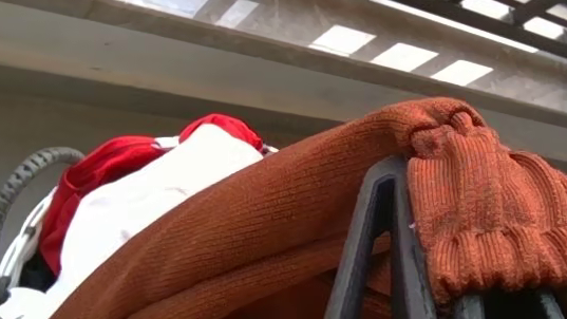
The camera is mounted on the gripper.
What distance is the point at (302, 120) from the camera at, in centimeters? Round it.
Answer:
105 centimeters
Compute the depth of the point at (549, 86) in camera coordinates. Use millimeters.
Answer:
1102 millimeters
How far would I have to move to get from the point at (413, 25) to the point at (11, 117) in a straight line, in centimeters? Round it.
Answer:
54 centimeters
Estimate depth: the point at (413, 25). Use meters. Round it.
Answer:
0.94 meters
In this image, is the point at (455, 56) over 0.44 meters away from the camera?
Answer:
yes
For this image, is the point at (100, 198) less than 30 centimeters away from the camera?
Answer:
no
